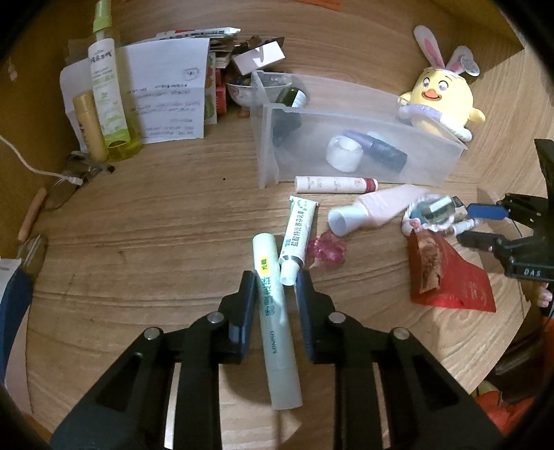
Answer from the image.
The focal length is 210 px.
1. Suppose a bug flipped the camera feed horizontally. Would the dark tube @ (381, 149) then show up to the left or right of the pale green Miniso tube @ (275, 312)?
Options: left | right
left
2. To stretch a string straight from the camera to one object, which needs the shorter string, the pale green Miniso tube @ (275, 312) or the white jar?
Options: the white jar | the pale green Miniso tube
the pale green Miniso tube
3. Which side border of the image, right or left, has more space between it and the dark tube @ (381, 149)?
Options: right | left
left
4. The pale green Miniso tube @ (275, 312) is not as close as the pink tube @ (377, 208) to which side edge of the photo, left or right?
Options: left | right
right
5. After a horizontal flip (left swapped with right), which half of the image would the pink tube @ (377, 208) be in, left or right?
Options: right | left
left
